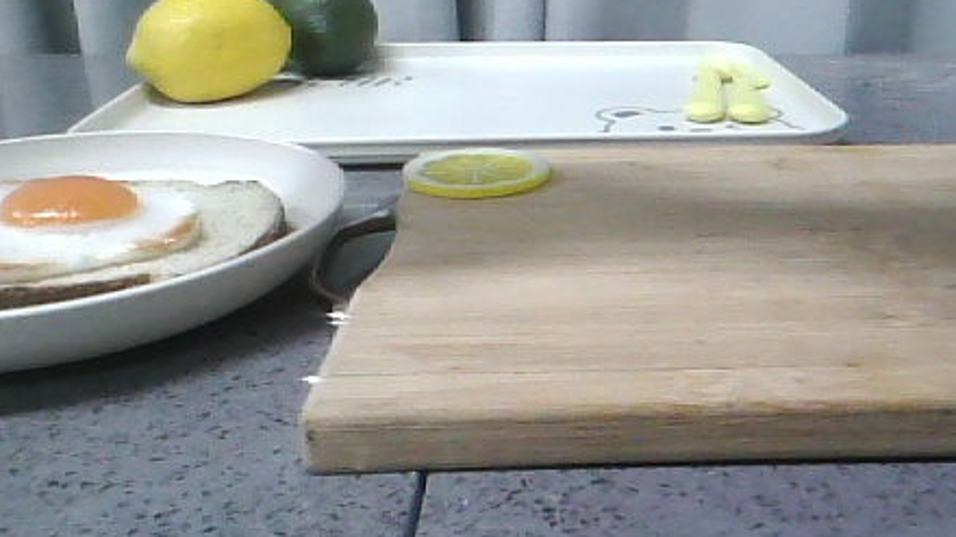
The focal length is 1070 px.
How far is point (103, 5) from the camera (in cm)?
78.3
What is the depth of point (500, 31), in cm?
77.9
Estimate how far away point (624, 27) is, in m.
0.817
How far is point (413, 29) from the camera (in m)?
0.773
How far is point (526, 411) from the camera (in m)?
0.255
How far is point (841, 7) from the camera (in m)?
0.796
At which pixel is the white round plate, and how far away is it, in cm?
(33, 331), 27.5 cm
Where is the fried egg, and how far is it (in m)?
(55, 225), 0.339 m
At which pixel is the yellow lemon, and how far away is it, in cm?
(222, 40), 59.0 cm
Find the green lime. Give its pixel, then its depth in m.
(335, 27), 0.652 m
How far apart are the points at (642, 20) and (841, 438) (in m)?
0.630
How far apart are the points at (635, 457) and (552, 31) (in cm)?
58.7
